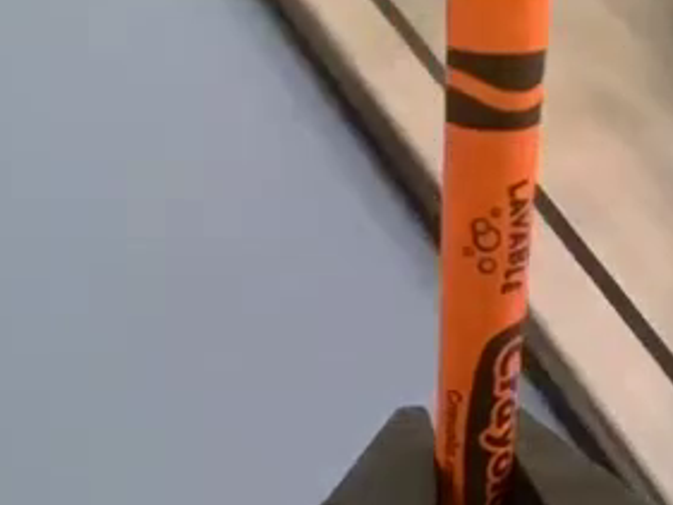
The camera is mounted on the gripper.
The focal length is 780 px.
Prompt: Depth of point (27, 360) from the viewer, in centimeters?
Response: Estimated at 35 cm.

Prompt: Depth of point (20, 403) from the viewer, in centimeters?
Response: Estimated at 33 cm.

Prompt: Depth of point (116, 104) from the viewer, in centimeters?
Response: Estimated at 46 cm.

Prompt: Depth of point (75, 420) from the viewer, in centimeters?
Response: Estimated at 34 cm.

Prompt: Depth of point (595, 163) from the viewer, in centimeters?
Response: Estimated at 223 cm.

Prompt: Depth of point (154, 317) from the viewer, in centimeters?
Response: Estimated at 38 cm.

